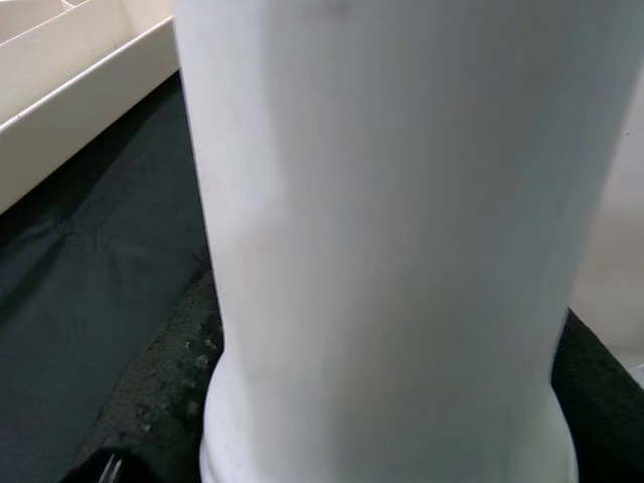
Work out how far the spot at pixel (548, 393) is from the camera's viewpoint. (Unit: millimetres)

67

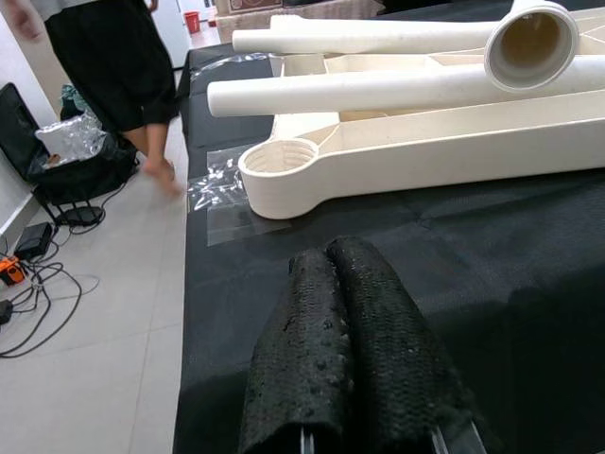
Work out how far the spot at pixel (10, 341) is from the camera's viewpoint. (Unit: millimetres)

1076

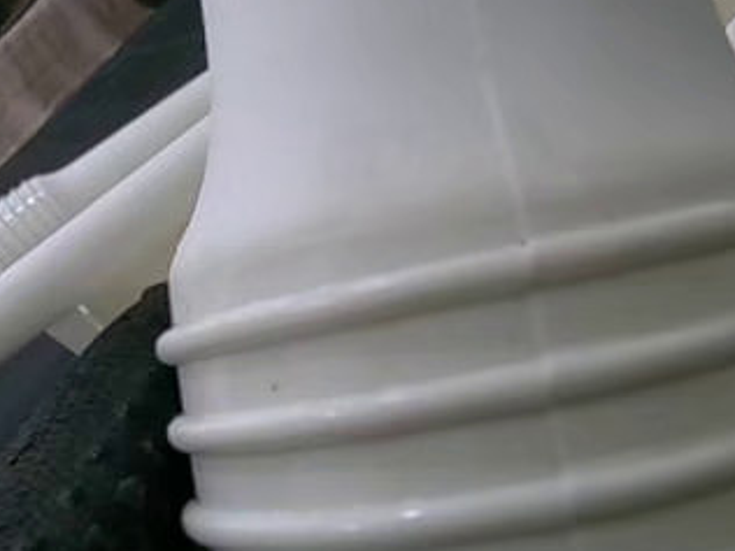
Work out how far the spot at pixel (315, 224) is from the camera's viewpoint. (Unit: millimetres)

61

